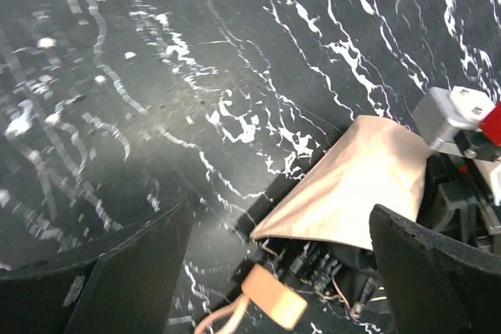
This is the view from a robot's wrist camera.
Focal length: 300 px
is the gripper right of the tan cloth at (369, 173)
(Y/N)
N

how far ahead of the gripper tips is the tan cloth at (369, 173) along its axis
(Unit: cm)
6.0

